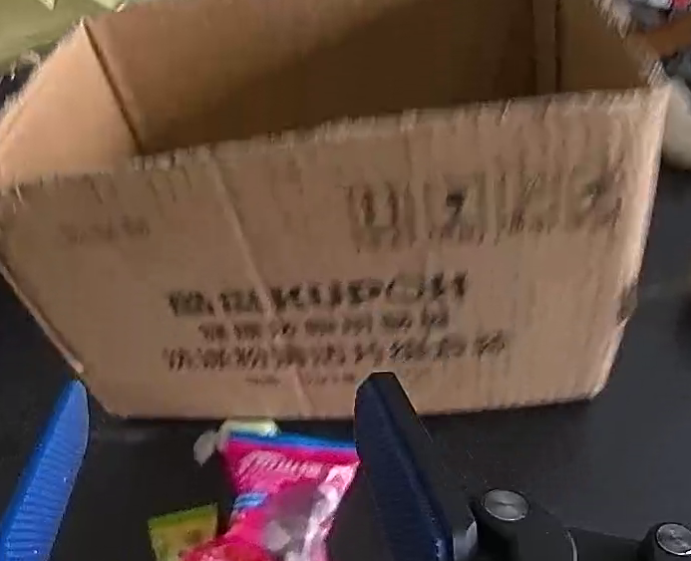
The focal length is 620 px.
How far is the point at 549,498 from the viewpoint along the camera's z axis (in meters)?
0.235

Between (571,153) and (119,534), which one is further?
(119,534)

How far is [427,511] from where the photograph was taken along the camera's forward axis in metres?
0.084

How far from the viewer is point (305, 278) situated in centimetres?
19.9

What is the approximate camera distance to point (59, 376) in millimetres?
317

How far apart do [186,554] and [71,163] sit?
0.181 metres

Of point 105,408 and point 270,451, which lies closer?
point 270,451

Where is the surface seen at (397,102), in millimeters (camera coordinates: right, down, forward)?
(29, -91, 309)

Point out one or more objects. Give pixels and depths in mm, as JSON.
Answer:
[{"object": "pink snack packet", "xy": [284, 521], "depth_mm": 226}]

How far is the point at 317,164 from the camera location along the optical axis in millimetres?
164

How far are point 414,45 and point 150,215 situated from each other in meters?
0.170

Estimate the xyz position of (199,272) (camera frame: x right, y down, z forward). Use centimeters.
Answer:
(-4.8, -0.2, 19.9)

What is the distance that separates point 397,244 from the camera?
0.185m

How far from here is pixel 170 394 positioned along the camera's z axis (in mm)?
264

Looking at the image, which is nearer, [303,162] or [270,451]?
[303,162]

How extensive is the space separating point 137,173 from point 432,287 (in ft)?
0.326

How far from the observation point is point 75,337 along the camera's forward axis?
9.26 inches

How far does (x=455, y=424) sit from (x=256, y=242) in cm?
13.3
